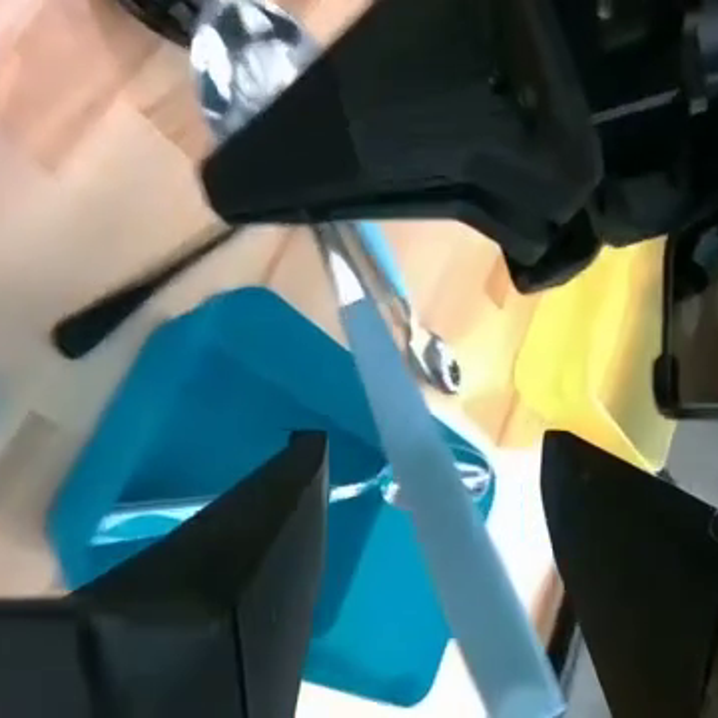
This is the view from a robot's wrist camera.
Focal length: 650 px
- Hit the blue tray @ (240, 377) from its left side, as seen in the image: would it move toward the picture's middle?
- yes
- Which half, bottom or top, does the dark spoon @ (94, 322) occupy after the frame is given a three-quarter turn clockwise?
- bottom
